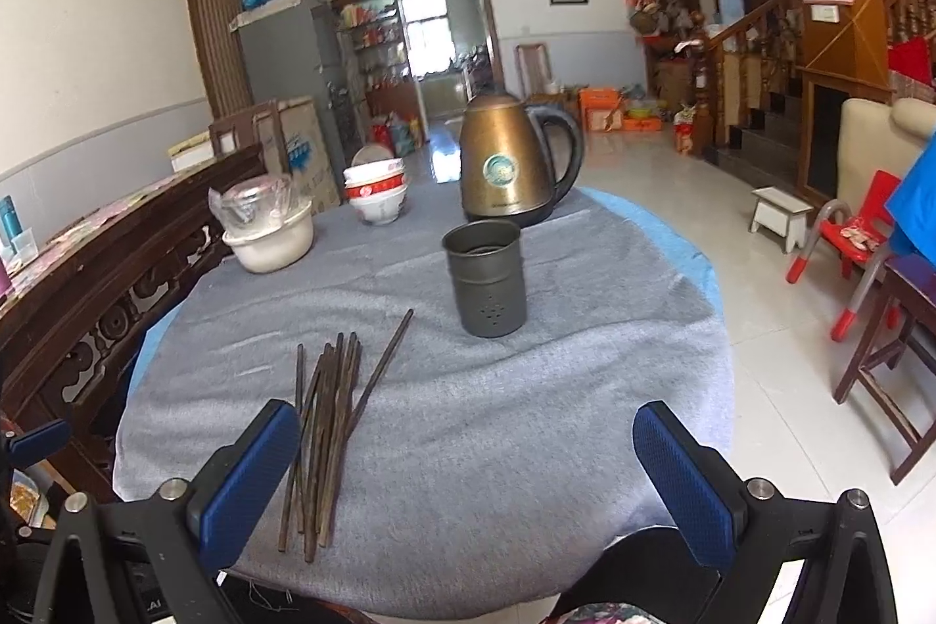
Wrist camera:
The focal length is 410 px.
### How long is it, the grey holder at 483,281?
About 12.5 centimeters, I think.

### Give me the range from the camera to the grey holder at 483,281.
Depth: 38.3 centimeters.

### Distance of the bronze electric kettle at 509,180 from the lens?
I'd estimate 60.3 centimeters.

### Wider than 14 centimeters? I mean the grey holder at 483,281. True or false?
False

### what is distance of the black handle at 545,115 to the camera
Close to 60.1 centimeters.

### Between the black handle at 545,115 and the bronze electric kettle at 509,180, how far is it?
I get 12.9 centimeters.

